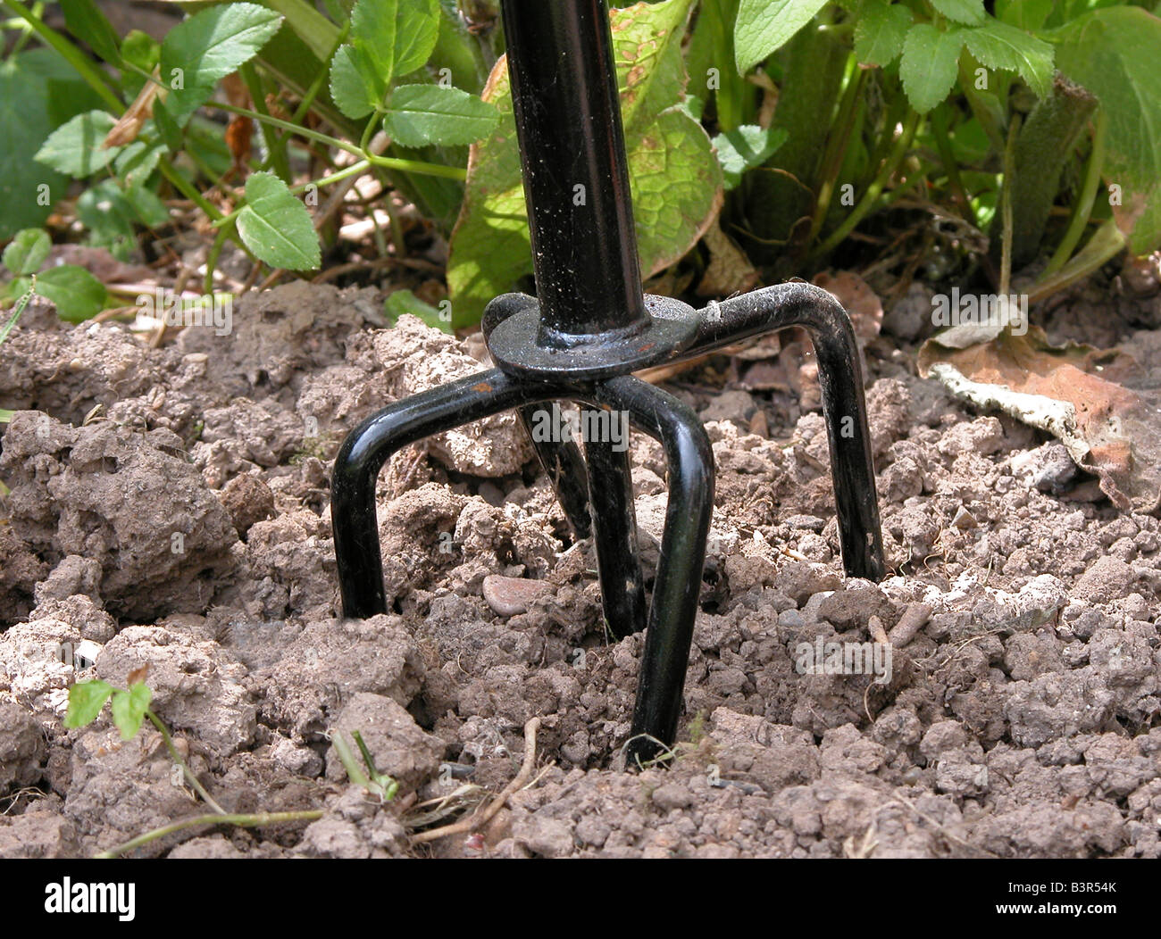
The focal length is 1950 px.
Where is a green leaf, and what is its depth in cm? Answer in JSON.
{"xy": [437, 116], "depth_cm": 55.7}
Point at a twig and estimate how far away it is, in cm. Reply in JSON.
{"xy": [215, 821], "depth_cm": 43.3}
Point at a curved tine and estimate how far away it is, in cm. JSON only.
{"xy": [673, 556], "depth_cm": 44.2}
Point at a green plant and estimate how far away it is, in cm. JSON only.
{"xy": [140, 710], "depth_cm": 43.5}
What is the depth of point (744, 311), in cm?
48.5
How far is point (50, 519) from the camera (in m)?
0.534
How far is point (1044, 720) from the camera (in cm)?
46.8
